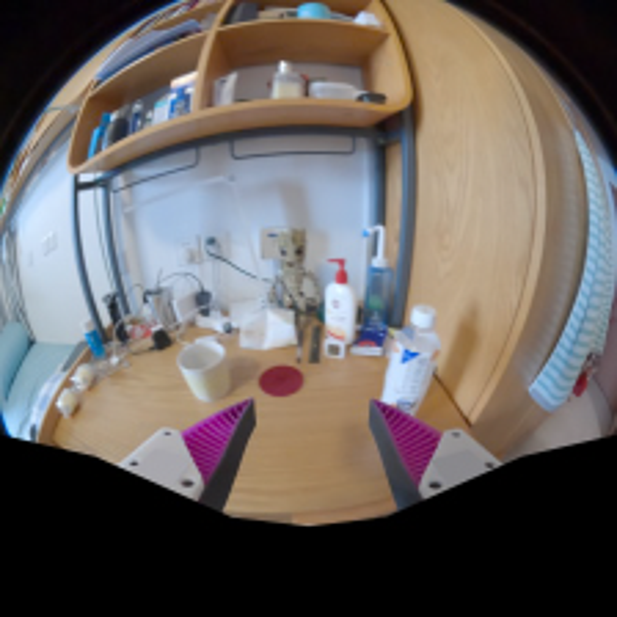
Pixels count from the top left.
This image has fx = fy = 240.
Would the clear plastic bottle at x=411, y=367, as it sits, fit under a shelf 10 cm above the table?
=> no
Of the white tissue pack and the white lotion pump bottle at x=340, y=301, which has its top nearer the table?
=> The white tissue pack is less tall.
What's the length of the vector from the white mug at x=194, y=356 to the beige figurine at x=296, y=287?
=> The distance is about 29.0 cm.
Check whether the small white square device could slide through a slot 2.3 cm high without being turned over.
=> no
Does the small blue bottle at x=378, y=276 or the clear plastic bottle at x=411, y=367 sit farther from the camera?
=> That's the small blue bottle.
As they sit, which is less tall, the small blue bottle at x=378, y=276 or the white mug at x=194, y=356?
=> It's the white mug.
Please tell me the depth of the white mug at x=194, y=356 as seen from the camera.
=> It's about 41.9 cm away.
